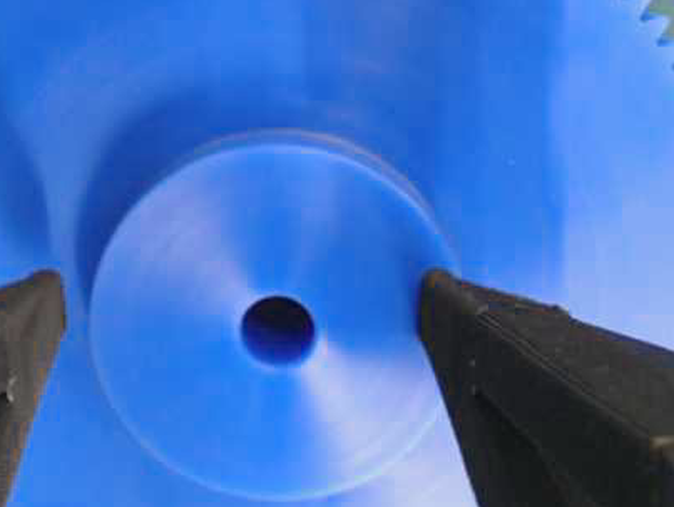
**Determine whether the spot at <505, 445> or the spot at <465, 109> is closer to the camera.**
The spot at <505, 445>

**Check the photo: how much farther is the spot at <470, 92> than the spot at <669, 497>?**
81 mm

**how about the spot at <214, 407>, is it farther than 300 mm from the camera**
No

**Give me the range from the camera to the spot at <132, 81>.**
166 mm

